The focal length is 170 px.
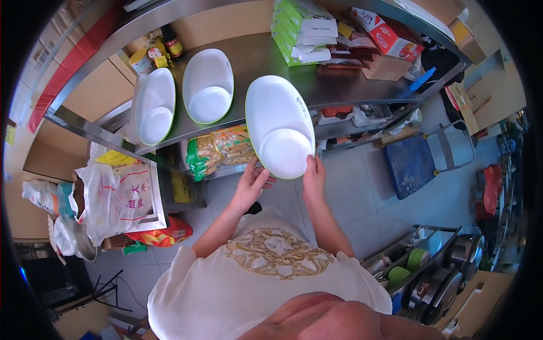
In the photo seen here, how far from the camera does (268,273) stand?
0.786 ft

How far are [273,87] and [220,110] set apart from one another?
19.2 cm

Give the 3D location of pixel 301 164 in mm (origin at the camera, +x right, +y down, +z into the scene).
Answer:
(88, -20, 481)

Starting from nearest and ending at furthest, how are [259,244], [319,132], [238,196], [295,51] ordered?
[259,244] → [238,196] → [295,51] → [319,132]

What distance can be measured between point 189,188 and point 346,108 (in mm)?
1307

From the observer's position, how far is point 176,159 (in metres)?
1.019

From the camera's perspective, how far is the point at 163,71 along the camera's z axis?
1.794 feet

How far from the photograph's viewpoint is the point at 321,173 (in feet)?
1.494

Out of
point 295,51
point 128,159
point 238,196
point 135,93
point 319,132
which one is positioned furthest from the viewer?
point 319,132

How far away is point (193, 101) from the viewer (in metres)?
0.532

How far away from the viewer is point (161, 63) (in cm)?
54.1

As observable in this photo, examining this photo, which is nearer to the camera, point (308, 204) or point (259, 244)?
point (259, 244)

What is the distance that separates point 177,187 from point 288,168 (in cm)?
105.0

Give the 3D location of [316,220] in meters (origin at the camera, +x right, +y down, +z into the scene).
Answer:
(0.125, 0.135, 0.454)

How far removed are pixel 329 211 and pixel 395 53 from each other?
2.261 feet

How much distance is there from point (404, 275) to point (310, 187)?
3.963 feet

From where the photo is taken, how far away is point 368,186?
1.629 meters

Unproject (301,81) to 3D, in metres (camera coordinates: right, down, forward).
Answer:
(0.124, -0.352, 0.613)

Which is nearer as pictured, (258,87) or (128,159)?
(258,87)

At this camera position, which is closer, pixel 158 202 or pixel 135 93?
pixel 135 93

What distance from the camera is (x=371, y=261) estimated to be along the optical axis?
136.5 centimetres

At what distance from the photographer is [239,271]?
0.237 metres

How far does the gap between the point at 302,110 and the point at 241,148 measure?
0.399 meters
